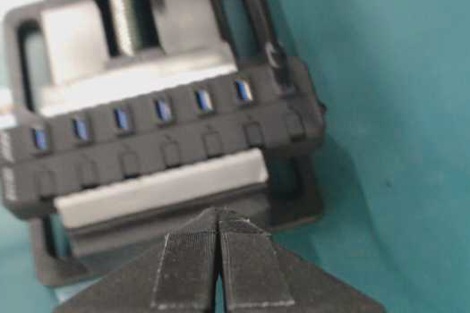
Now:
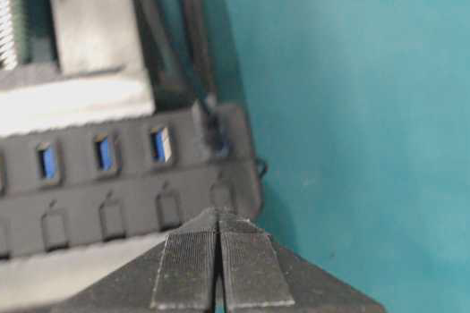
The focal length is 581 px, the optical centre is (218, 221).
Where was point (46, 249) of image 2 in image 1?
[164, 168]
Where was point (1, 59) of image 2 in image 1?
[121, 49]
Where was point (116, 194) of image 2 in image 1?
[214, 126]
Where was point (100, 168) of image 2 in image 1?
[201, 109]
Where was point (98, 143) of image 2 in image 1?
[197, 92]
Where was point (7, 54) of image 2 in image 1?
[125, 45]
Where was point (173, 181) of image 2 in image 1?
[254, 114]
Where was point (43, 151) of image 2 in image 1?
[158, 101]
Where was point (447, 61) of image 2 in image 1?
[466, 28]
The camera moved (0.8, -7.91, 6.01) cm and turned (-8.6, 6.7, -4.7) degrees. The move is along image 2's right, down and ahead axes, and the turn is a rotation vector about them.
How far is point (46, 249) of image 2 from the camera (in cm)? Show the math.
In image 1: (164, 168)
Lens distortion: small
With the camera's turn undone = (164, 168) rotated by (8.6, -6.7, 4.7) degrees = (100, 69)
Shift in y = 69 - 249 = -180 px
Pixels from centre = 69 - 221 = -152 px
Depth = (focal length * move down - pixels from centre * move ahead) / shift = (581 * (-7.91) - (-152) * 6.01) / (-180) = (-4595.71 - (-913.52)) / (-180) = -3682.19 / (-180) = 20.5 cm
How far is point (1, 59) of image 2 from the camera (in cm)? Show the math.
In image 1: (121, 49)
Lens distortion: small
With the camera's turn undone = (121, 49) rotated by (8.6, -6.7, 4.7) degrees = (61, -68)
Shift in y = -68 - 59 = -127 px
Pixels from centre = -68 - 221 = -289 px
Depth = (focal length * move down - pixels from centre * move ahead) / shift = (581 * (-7.91) - (-289) * 6.01) / (-127) = (-4595.71 - (-1736.89)) / (-127) = -2858.82 / (-127) = 22.5 cm
